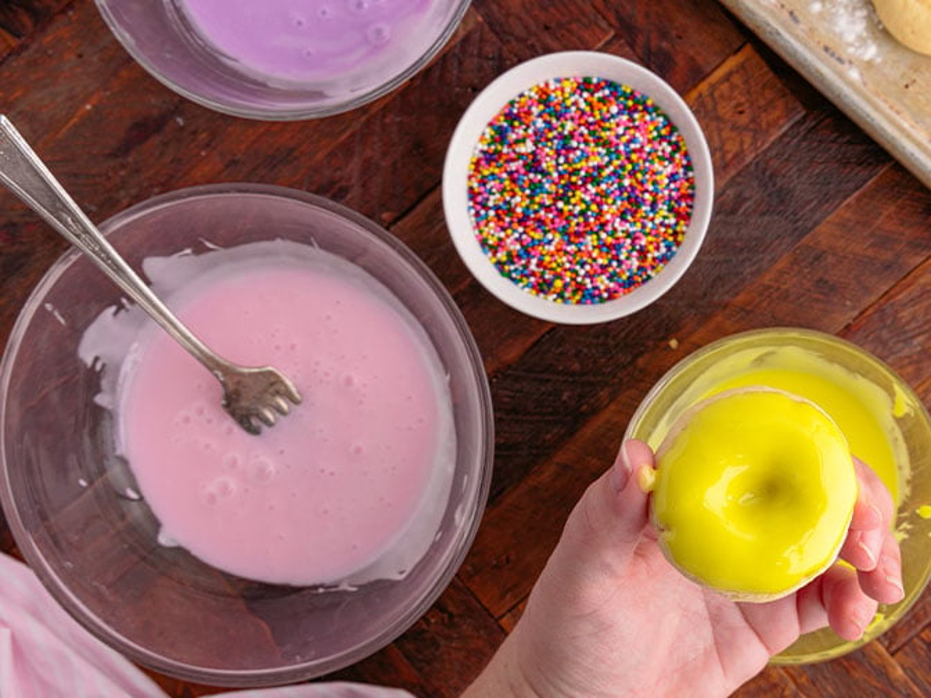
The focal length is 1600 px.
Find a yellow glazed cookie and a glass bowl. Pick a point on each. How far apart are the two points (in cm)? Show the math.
Yellow glazed cookie: pixel (752, 493), depth ~ 43.7 cm
Glass bowl: pixel (852, 412), depth ~ 56.2 cm
Difference in the image plane ~ 5.1 cm
Depth difference = 56.2 - 43.7 = 12.5 cm
Total distance = sqrt(difference in the image plane**2 + depth difference**2) = sqrt(5.1**2 + 12.5**2) = 13.5 cm
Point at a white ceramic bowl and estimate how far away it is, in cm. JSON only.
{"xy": [495, 107], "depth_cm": 56.5}
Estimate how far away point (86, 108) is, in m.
0.565
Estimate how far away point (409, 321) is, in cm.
55.4
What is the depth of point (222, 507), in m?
0.547
